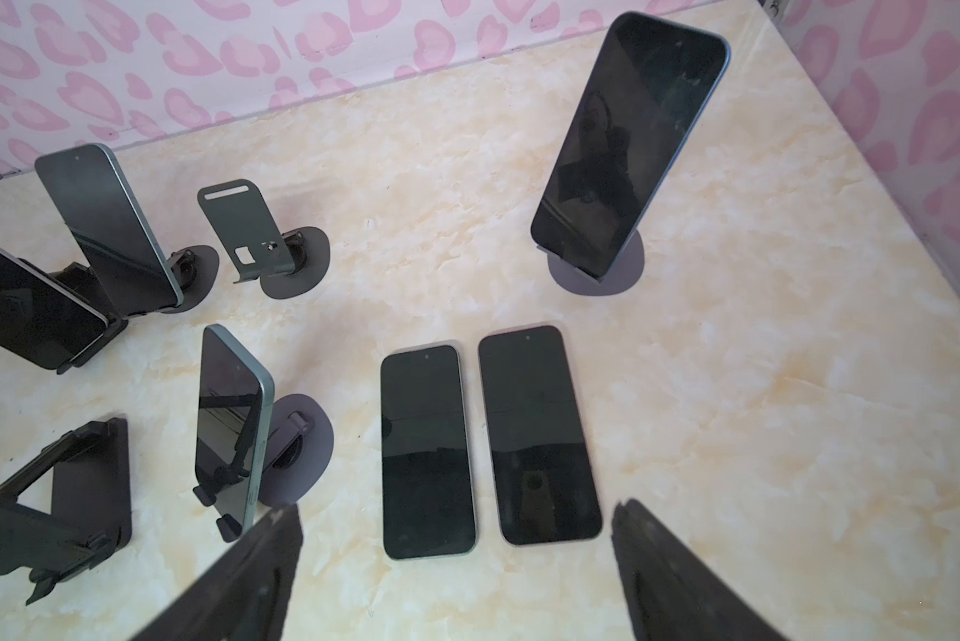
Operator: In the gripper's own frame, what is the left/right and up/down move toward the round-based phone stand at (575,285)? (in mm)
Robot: Shift 112 millimetres right and 42 millimetres down.
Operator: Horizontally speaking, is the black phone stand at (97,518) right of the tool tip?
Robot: no
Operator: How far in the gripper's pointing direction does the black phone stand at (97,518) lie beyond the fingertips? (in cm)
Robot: Something like 15.5 centimetres.
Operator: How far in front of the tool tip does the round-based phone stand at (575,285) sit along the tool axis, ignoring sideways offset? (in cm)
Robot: The round-based phone stand at (575,285): 24.0 centimetres.
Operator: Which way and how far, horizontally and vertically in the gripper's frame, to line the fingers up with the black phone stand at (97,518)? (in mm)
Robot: The gripper should go 310 millimetres left and 210 millimetres down.
